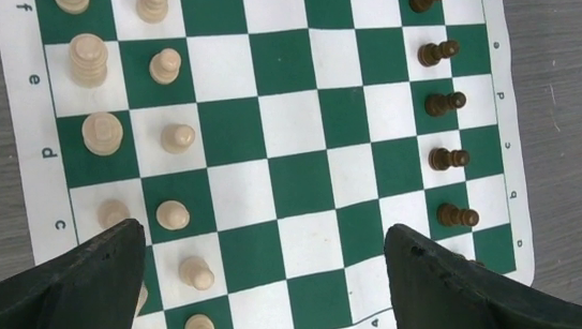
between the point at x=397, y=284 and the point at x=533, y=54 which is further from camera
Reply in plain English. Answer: Looks like the point at x=533, y=54.
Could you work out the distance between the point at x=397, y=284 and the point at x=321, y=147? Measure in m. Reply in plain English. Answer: That's roughly 0.162 metres.
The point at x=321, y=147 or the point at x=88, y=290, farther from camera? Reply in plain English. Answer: The point at x=321, y=147 is the farther one.
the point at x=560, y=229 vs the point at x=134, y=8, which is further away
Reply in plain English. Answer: The farther one is the point at x=560, y=229.
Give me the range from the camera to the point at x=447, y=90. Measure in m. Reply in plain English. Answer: Maybe 0.331 metres.
